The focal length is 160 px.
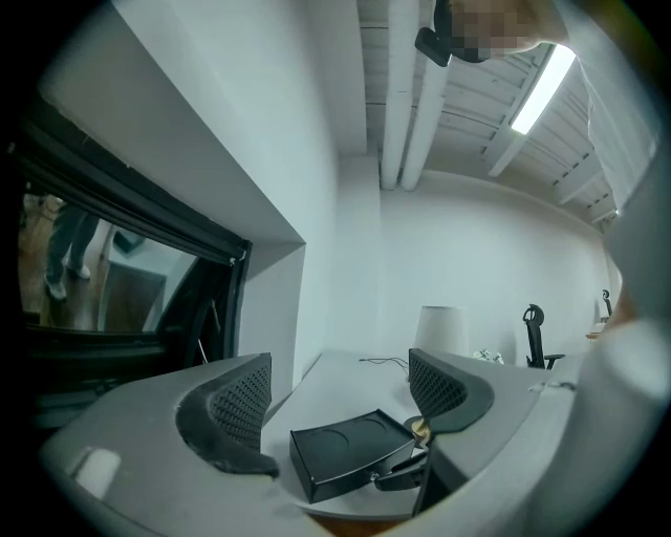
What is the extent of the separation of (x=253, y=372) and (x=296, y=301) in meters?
0.55

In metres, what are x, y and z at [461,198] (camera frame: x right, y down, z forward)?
(1.292, -0.731, 1.306)

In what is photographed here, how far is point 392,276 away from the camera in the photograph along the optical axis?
4.097 ft

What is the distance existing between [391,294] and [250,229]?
3.533 feet

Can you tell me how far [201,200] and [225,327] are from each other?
483 mm

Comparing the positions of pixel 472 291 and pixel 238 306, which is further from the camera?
pixel 472 291

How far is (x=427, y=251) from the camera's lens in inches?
49.36

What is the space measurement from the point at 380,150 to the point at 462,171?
3.031 feet

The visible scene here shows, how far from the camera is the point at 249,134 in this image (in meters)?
0.24

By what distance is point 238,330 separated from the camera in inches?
23.67

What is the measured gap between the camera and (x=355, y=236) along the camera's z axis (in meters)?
1.25

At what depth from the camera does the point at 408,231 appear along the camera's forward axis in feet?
4.33

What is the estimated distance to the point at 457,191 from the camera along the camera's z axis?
133.0cm

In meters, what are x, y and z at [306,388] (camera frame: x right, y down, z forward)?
(-0.119, 0.472, 0.532)

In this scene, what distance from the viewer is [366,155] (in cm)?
137.6

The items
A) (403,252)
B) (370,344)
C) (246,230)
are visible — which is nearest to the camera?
(246,230)

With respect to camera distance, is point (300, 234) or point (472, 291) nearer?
point (300, 234)
